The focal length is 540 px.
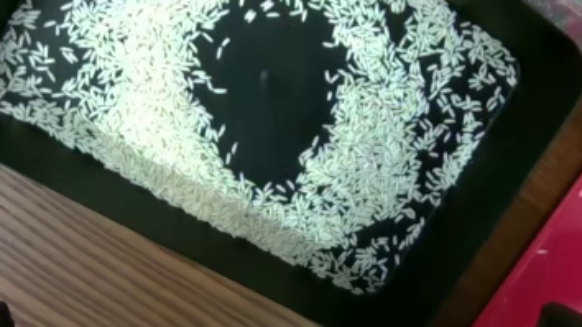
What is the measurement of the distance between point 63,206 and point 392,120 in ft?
0.603

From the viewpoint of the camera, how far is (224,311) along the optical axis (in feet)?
1.025

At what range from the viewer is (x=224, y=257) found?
0.954ft

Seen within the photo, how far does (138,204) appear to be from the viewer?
0.279 meters

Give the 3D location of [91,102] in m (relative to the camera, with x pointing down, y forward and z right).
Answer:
(-0.031, 0.269, -0.102)

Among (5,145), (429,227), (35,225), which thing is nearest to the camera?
(5,145)

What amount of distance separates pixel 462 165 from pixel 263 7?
5.66 inches

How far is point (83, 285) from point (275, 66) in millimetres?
161

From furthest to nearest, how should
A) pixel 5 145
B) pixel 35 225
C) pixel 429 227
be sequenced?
1. pixel 429 227
2. pixel 35 225
3. pixel 5 145

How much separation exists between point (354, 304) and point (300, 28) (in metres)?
0.162

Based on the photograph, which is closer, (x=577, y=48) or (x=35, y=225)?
(x=577, y=48)

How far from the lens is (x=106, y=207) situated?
0.867 ft

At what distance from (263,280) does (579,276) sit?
7.92 inches

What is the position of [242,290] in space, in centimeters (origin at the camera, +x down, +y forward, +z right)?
(7.3, 31.1, -2.8)

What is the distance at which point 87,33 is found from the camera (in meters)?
0.260

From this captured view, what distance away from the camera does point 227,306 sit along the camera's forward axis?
1.023ft

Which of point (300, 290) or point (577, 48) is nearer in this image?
point (577, 48)

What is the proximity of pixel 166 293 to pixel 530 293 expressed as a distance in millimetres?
222

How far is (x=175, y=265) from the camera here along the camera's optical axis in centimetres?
30.1

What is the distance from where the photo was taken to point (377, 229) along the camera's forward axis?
1.021 feet

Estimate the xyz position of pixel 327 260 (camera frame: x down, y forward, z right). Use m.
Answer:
(0.056, 0.312, 0.021)

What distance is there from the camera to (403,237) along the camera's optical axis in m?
0.315
